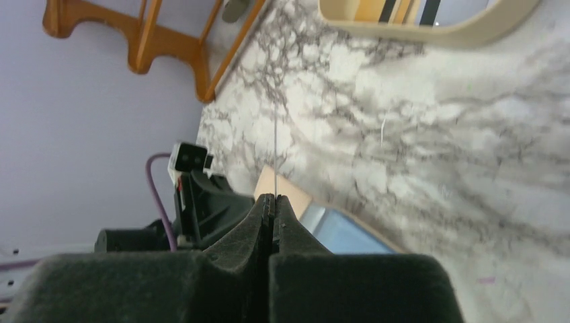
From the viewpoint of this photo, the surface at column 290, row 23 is forty-two centimetres away.
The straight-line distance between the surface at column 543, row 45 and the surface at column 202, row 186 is thirty-two centimetres.
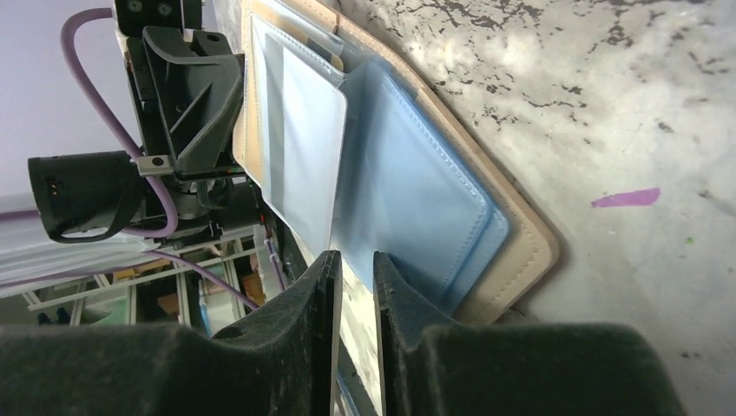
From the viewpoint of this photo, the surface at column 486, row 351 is three centimetres away.
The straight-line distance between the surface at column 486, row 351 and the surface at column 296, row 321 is five centimetres.
